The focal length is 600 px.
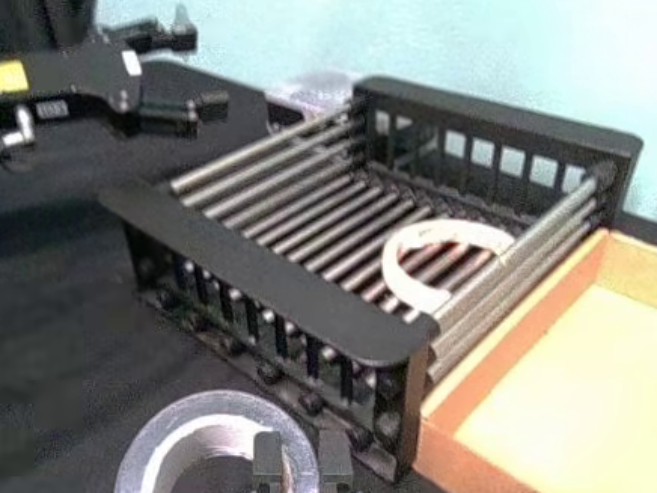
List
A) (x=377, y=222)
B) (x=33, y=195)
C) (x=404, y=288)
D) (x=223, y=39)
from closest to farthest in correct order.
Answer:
(x=404, y=288), (x=377, y=222), (x=33, y=195), (x=223, y=39)

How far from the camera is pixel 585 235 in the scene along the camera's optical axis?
38.1 cm

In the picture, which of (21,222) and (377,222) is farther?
(21,222)

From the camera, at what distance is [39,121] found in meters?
0.37

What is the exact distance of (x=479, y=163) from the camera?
552mm

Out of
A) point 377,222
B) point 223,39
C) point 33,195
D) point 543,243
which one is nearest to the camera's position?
point 543,243

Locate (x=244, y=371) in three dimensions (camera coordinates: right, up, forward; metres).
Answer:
(-0.048, -0.071, 0.332)

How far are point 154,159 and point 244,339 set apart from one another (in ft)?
1.07

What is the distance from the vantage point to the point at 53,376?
1.108ft

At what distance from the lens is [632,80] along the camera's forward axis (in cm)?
44.7

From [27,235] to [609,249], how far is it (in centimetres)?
43.4

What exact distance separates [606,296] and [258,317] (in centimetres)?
22.0

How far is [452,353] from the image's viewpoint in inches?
10.93

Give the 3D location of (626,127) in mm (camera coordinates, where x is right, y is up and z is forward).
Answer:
(220, 88, 462)

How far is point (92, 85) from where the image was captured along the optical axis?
0.37m

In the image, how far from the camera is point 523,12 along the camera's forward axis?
48.4cm

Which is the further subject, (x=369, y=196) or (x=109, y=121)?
(x=369, y=196)

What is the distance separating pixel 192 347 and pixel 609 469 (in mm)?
231

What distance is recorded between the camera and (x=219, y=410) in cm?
18.1

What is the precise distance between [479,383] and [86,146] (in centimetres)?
50.1

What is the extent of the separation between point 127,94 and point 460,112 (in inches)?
8.94

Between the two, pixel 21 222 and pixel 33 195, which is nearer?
pixel 21 222

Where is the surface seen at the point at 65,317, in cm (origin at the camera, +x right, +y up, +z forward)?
(-17.7, -4.8, 38.3)
